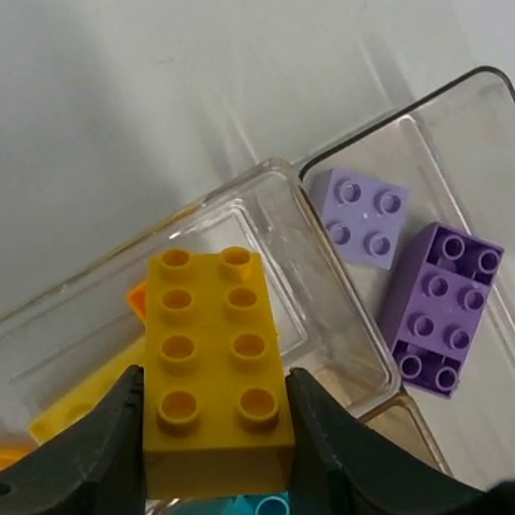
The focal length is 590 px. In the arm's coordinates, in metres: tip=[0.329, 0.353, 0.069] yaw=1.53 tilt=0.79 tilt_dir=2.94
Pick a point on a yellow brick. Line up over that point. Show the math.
Yellow brick: at (217, 420)
Going straight down, the gripper lands at: (219, 381)
Offset right in the image ≈ -0.005 m
Offset up in the image ≈ -0.003 m
Image right, in the arm's axes = (cos(yaw), sin(yaw)) = (cos(1.53), sin(1.53)) = (0.041, 0.999)
Image up, in the arm's axes = (-sin(yaw), cos(yaw)) = (-0.999, 0.041)
Move = offset right × image right + offset up × image up = -0.005 × (0.041, 0.999) + (-0.003) × (-0.999, 0.041) = (0.003, -0.005) m
Goal = tip + move = (0.329, 0.353) + (0.003, -0.005) = (0.332, 0.348) m
Length of the move = √(0.003² + (-0.005)²) = 0.006 m
Lined up to begin with (within 0.02 m)? 0.006 < 0.02, so yes
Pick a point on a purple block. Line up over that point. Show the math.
Purple block: at (362, 208)
Going straight down, the gripper lands at: (219, 381)
Offset right in the image ≈ 0.063 m
Offset up in the image ≈ 0.048 m
Image right, in the arm's axes = (cos(yaw), sin(yaw)) = (cos(1.53), sin(1.53)) = (0.041, 0.999)
Image up, in the arm's axes = (-sin(yaw), cos(yaw)) = (-0.999, 0.041)
Move = offset right × image right + offset up × image up = 0.063 × (0.041, 0.999) + 0.048 × (-0.999, 0.041) = (-0.045, 0.065) m
Goal = tip + move = (0.329, 0.353) + (-0.045, 0.065) = (0.284, 0.418) m
Length of the move = √((-0.045)² + 0.065²) = 0.079 m
Lined up to begin with (within 0.02 m)? 0.079 ≥ 0.02, so no
